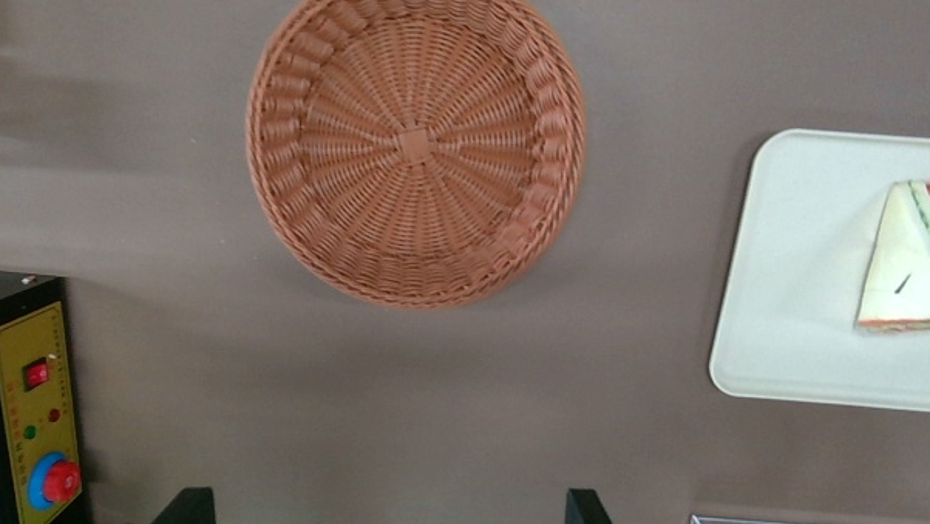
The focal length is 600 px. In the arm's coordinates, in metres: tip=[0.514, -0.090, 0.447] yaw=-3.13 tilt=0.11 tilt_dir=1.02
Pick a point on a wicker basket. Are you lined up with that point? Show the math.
Wicker basket: pixel (416, 112)
Where the gripper would land: (451, 244)
Error right in the picture ≈ -0.031 m
Error up in the picture ≈ 0.122 m
Picture right, in the arm's axes = (cos(yaw), sin(yaw)) = (cos(-3.13), sin(-3.13)) = (-1.000, -0.012)
Picture up, in the arm's axes = (-sin(yaw), cos(yaw)) = (0.012, -1.000)
Move = error right · picture right + error up · picture up = -0.031 · (-1.000, -0.012) + 0.122 · (0.012, -1.000) = (0.032, -0.122) m
Goal = tip + move = (0.514, -0.090) + (0.032, -0.122) = (0.546, -0.212) m
Distance to move = √(0.032² + (-0.122)²) = 0.126 m
Lined up (within 0.02 m)? 0.126 ≥ 0.02, so no
